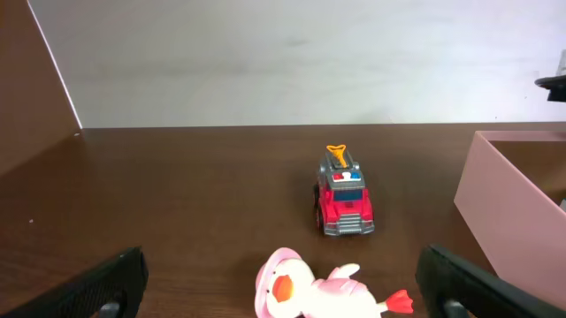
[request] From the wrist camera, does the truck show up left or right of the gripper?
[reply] right
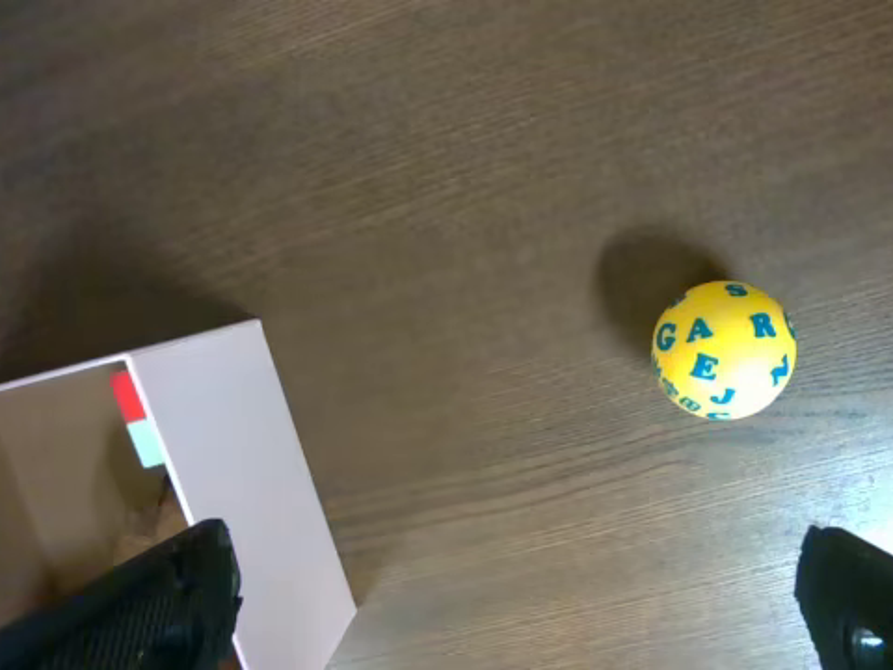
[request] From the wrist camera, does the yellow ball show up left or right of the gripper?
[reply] right
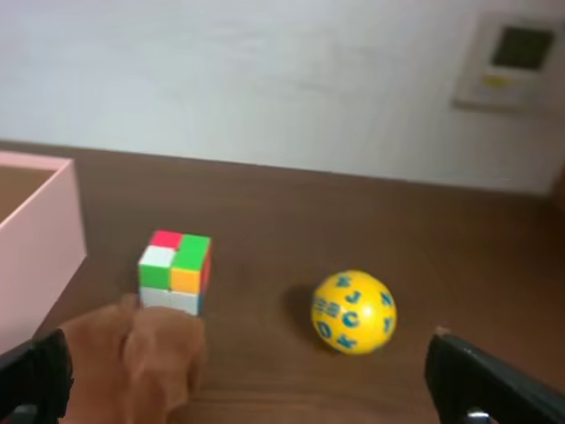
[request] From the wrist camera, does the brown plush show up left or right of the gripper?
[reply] left
